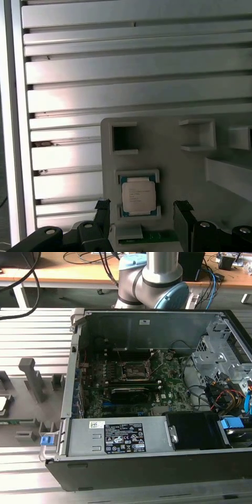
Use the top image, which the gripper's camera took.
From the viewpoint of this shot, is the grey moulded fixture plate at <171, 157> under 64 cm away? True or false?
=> True.
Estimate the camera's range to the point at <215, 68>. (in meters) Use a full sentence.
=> Relative to the camera, the point at <215, 68> sits at a depth of 0.291 m.
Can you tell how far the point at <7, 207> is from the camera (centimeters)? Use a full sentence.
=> From the viewpoint of this photo, the point at <7, 207> is 108.4 cm away.
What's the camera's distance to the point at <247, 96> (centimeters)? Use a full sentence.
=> In this image, the depth of the point at <247, 96> is roughly 29.0 cm.
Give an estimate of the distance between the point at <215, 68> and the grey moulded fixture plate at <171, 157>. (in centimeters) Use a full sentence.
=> Measured in 3D, the distance from the point at <215, 68> to the grey moulded fixture plate at <171, 157> is 14.1 cm.
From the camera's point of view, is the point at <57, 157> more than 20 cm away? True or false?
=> True.
